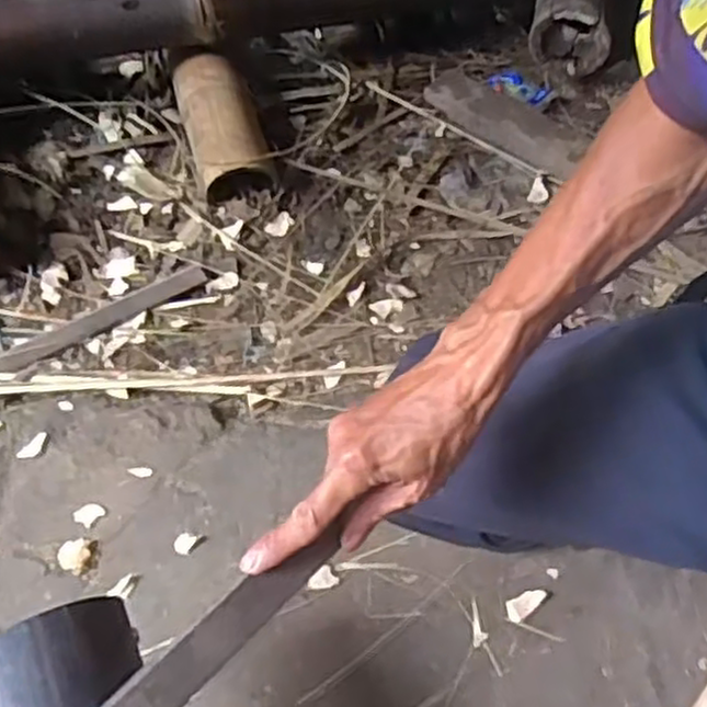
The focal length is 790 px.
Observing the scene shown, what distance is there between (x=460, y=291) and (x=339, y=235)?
5.65 inches

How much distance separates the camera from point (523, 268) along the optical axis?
404 mm

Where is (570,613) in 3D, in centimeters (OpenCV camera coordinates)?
(16.5, 19.6, 59.8)

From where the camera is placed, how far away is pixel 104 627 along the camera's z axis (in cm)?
45.1

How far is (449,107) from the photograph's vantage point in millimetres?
917

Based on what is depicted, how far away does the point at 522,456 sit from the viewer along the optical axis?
502 mm

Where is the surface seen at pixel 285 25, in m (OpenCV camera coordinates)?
(-0.077, -0.375, 0.893)

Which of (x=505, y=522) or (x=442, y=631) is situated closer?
(x=505, y=522)

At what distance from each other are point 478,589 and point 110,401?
346mm

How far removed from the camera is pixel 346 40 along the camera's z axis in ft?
3.130

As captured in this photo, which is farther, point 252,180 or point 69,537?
point 252,180

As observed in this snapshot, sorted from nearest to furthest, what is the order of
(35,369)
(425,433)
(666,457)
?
(425,433) → (666,457) → (35,369)

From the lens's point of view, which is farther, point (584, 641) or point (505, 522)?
point (584, 641)

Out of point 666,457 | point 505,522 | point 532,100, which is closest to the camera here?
point 666,457

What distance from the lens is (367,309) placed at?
0.790 m

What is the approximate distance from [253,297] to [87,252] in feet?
0.564

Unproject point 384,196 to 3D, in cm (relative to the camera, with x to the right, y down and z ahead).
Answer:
(3.4, -17.2, 85.8)

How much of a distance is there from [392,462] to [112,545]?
0.316 meters

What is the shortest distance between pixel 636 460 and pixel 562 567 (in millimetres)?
177

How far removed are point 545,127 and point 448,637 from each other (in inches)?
22.16

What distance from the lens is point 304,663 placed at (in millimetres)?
586

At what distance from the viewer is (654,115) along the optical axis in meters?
0.368

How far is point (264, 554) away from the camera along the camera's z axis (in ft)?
1.352
